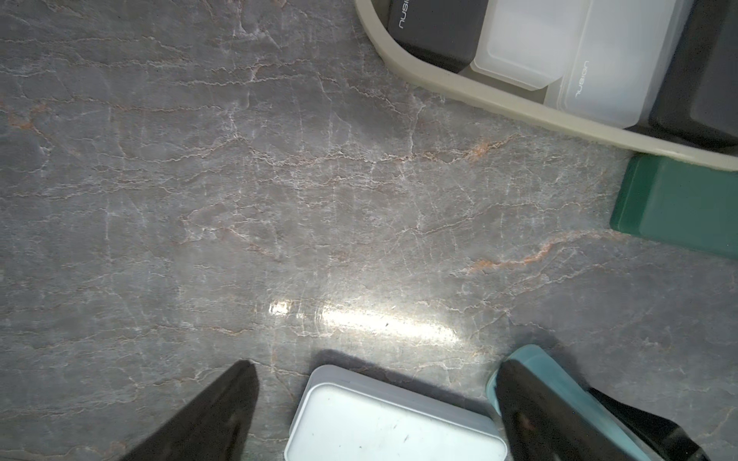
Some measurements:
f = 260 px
Find: distance between gripper tips and the dark green case located at (677, 200). Report lengths in m.
approx. 0.305 metres
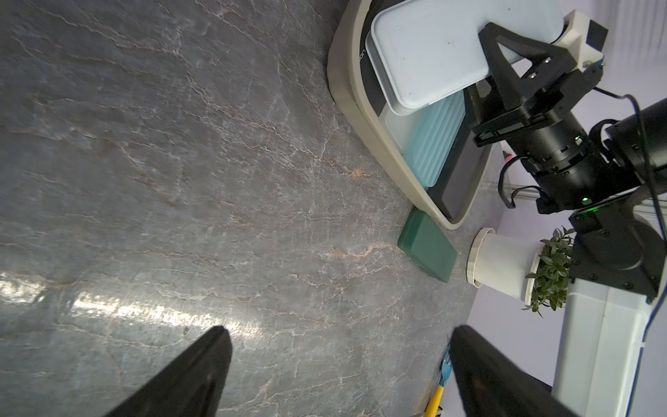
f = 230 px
Find: distance between gripper tips and the dark green case located at (425, 244). Report lengths in m.
approx. 0.342 metres
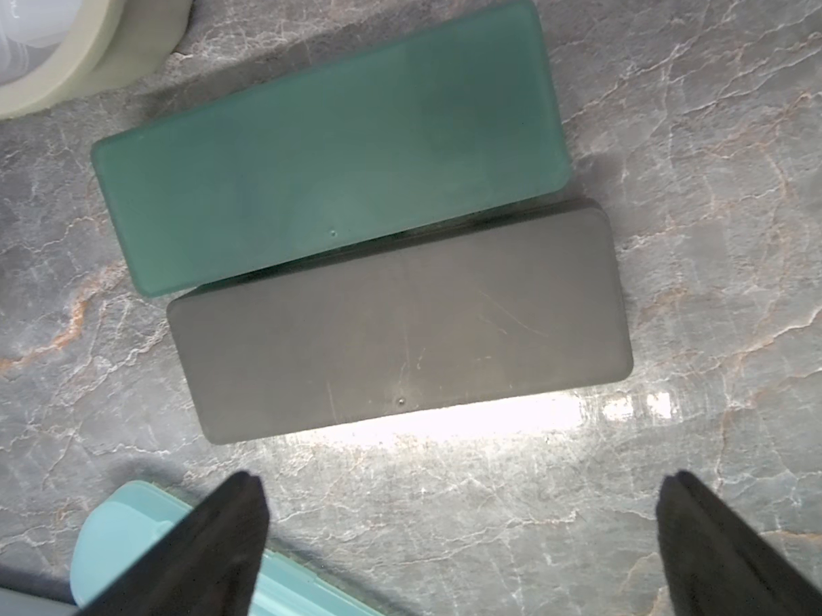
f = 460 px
Find: distance between gripper tips and the green case located at (409, 136). Report lengths in m.
approx. 0.119 metres
